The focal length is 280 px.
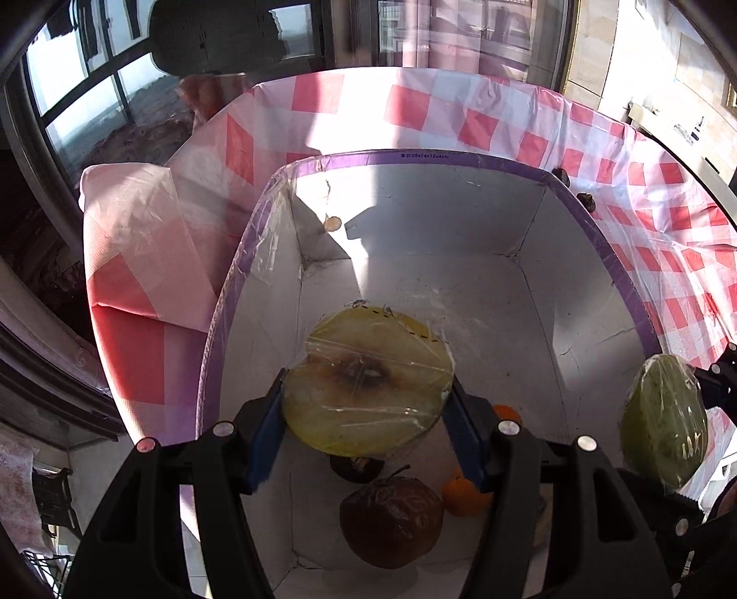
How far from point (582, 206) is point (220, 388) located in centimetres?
28.0

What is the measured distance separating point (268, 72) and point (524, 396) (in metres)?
0.57

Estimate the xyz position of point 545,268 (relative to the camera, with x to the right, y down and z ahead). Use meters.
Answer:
(0.176, -0.034, 0.240)

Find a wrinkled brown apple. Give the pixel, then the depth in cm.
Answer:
(391,523), 11.7 cm

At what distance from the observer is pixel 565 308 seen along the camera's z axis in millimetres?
213

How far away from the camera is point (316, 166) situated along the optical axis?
0.675 ft

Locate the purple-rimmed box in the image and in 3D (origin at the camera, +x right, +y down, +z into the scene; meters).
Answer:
(460, 158), at (0.080, -0.124, 0.211)

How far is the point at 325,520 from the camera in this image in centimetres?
16.6

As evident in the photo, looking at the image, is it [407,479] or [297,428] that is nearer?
[297,428]

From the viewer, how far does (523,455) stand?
0.06m

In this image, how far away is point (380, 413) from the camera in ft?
0.30

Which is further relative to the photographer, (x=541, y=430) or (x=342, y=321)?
(x=541, y=430)

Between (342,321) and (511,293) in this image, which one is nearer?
(342,321)

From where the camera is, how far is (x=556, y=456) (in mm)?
61

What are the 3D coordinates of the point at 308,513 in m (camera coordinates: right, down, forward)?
(-0.045, 0.160, 0.169)

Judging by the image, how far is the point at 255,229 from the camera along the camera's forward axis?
166 millimetres

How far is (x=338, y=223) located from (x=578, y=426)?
291mm

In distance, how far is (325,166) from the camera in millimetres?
208
